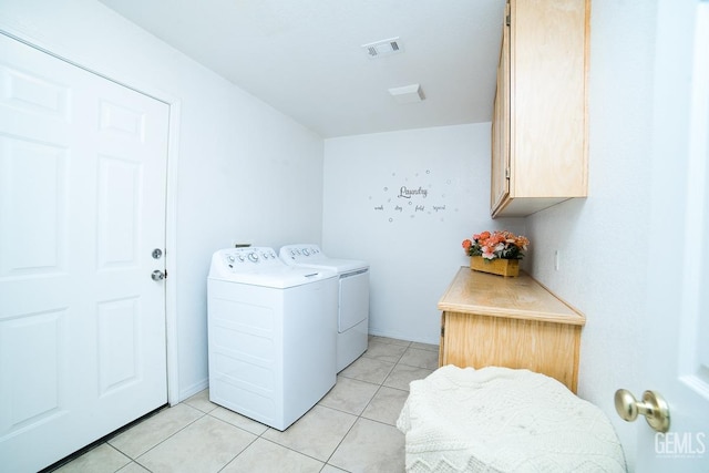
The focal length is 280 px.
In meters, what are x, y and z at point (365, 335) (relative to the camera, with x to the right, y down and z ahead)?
(0.10, 0.97, 2.80)

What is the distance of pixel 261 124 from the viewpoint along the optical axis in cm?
254

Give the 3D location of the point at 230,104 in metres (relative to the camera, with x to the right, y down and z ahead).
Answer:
(-0.97, -1.03, 2.22)

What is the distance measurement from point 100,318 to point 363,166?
2.65 metres

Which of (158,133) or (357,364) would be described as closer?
(158,133)

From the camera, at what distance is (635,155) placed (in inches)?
30.7

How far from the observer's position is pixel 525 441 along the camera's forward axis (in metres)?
0.75

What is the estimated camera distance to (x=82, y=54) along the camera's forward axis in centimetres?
141

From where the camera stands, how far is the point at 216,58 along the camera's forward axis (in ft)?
6.26

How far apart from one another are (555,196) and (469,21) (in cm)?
107

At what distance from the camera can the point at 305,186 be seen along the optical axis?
3.18 meters

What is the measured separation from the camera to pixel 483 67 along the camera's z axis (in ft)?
6.25

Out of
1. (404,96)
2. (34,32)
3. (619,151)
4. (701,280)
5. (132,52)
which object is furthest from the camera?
(404,96)

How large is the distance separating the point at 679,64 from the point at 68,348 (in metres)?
2.28

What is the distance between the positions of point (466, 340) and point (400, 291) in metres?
1.94

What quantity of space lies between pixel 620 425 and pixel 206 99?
2.67 metres

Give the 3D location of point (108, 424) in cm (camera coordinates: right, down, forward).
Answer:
(-133, 102, 154)

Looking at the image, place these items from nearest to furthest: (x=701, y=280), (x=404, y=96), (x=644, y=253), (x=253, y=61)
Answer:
(x=701, y=280) < (x=644, y=253) < (x=253, y=61) < (x=404, y=96)

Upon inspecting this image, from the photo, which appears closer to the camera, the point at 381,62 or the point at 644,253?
the point at 644,253

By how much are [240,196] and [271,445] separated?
1.73 m

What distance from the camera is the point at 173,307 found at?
1831mm

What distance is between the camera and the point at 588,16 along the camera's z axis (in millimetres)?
1068

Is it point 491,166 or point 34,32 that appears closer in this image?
point 34,32
